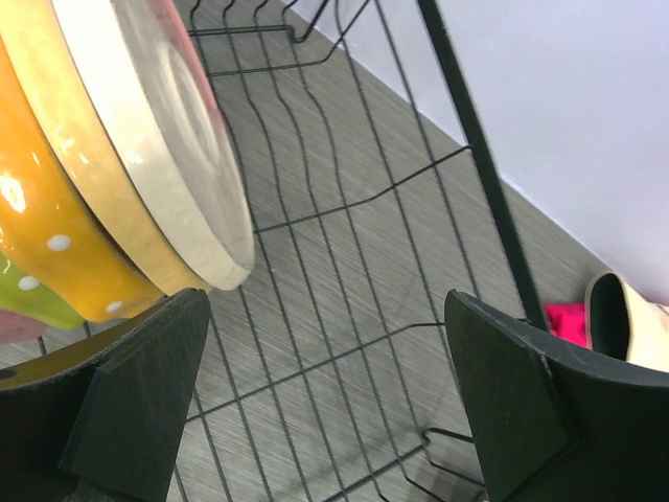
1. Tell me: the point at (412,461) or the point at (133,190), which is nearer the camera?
The point at (133,190)
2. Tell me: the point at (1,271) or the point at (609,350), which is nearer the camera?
The point at (1,271)
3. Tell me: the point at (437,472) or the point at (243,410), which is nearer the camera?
The point at (243,410)
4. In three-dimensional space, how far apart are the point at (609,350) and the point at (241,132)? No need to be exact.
0.44 metres
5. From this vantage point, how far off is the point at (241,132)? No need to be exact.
0.35 metres
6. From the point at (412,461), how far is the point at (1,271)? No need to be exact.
0.34 metres
